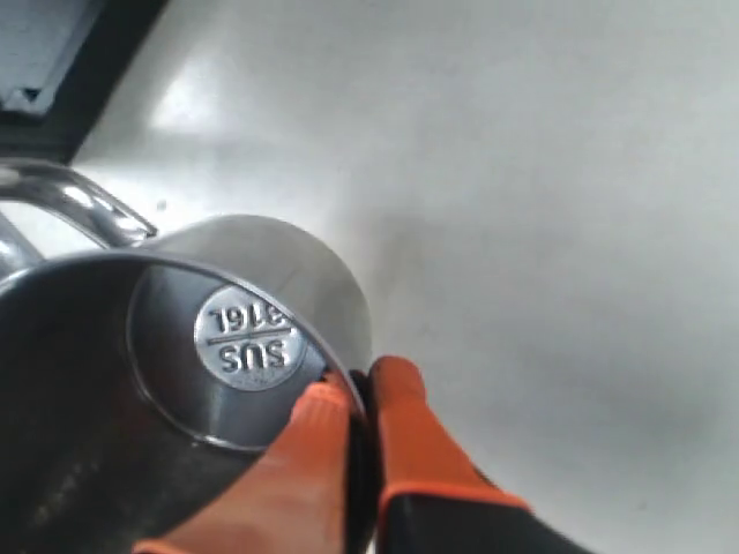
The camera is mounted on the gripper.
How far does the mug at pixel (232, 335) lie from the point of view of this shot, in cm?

14.7 centimetres.

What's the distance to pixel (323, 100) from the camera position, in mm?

192 millimetres.

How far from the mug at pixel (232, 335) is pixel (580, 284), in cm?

10.0 centimetres.

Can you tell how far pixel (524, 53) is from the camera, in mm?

163 millimetres.

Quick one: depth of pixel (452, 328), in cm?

18.6 centimetres.

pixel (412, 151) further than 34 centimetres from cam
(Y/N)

N.

